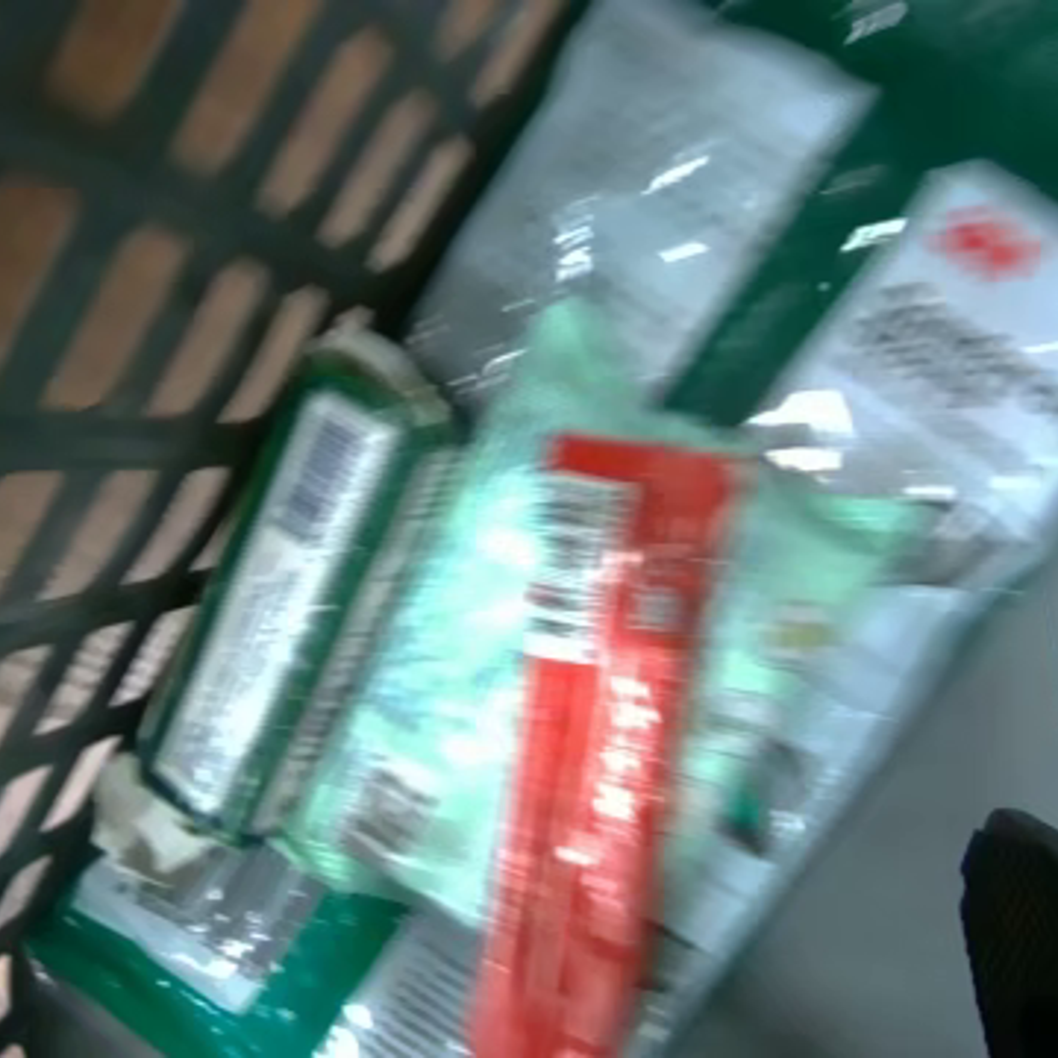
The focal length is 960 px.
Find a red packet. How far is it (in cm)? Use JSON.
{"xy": [636, 498], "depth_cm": 16.4}
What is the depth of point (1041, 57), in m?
0.17
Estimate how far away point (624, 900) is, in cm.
17.0
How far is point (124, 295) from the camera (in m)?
0.12
